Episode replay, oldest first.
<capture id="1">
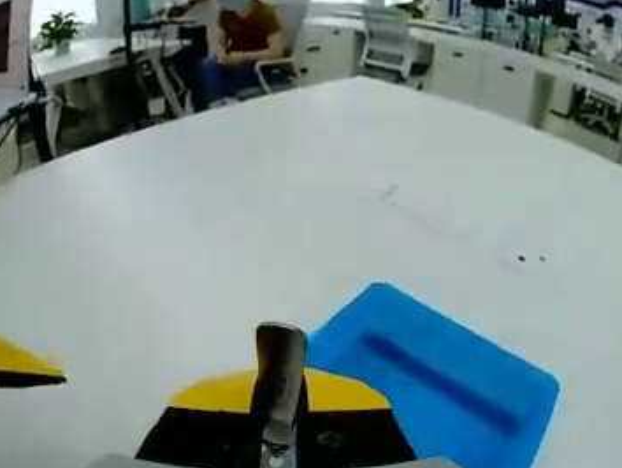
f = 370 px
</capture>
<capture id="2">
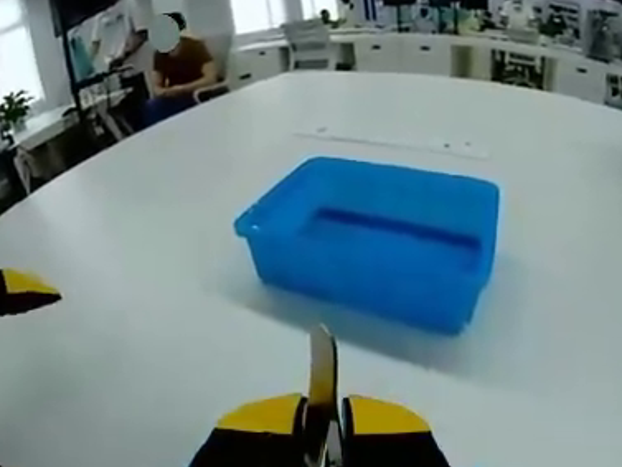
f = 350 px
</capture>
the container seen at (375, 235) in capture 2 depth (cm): 29
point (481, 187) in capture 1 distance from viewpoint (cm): 53
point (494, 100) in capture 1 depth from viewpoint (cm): 213
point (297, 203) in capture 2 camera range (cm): 30
